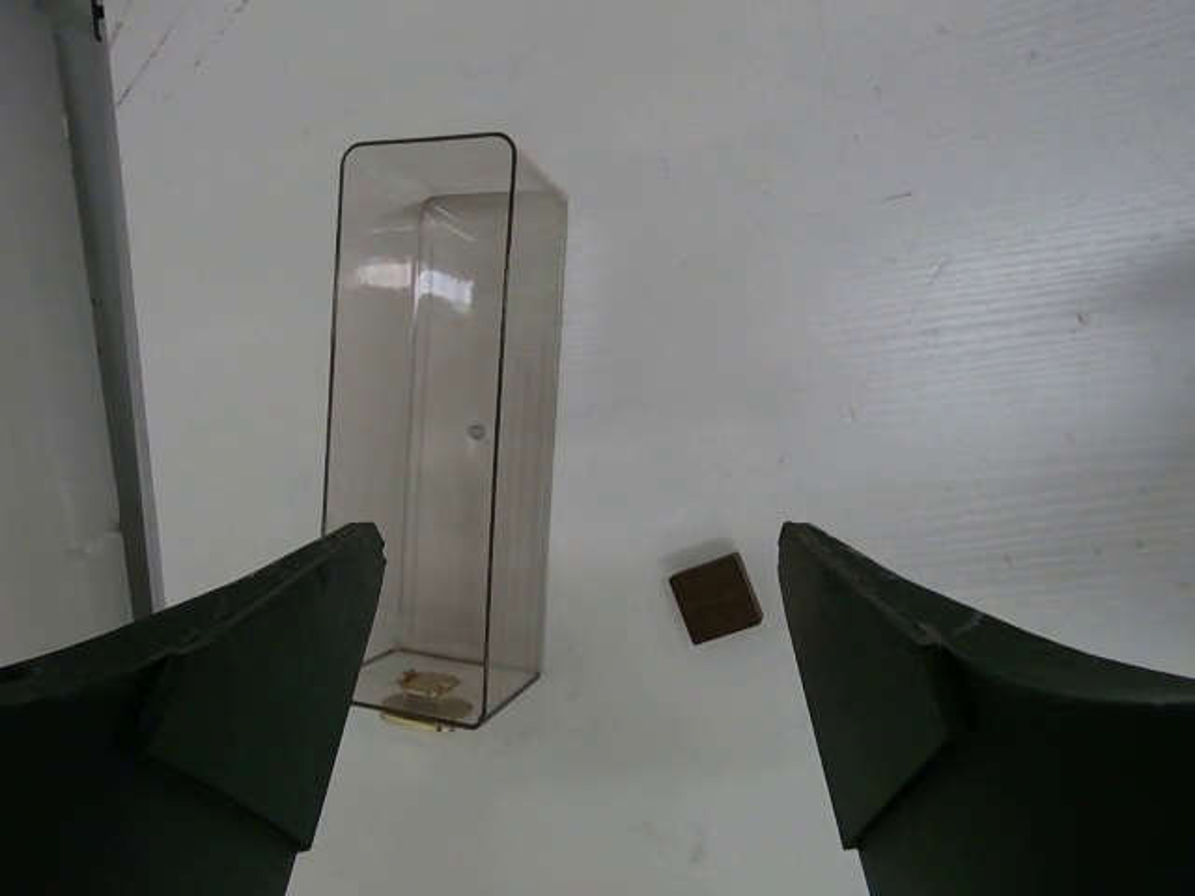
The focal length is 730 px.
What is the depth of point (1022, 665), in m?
0.073
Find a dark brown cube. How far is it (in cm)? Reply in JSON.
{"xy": [716, 598], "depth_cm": 29.9}
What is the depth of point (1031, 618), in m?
0.274
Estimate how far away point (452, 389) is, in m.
0.347
